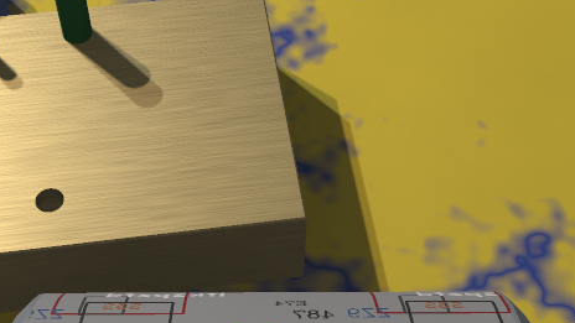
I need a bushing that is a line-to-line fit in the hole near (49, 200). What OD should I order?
0.8 cm
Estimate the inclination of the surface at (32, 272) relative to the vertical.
0 deg
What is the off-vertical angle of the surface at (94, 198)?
90 deg
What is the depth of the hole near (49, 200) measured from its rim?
0.5 cm
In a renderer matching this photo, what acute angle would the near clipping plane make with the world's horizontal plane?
36 deg
